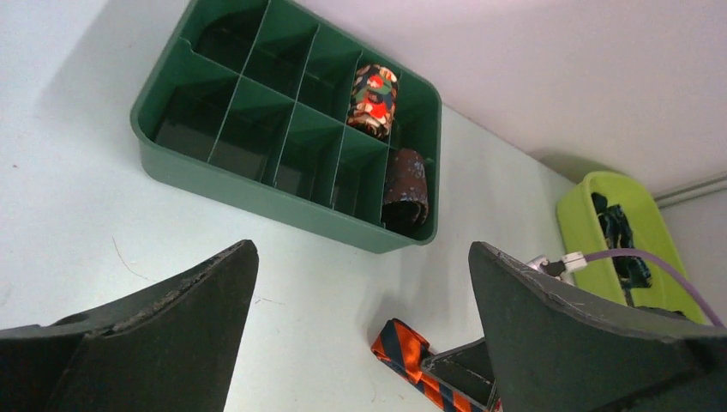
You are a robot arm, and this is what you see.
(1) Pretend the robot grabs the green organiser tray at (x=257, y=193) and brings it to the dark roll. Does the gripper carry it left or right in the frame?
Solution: right
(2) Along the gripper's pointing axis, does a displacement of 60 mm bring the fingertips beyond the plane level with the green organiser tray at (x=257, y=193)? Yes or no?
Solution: No
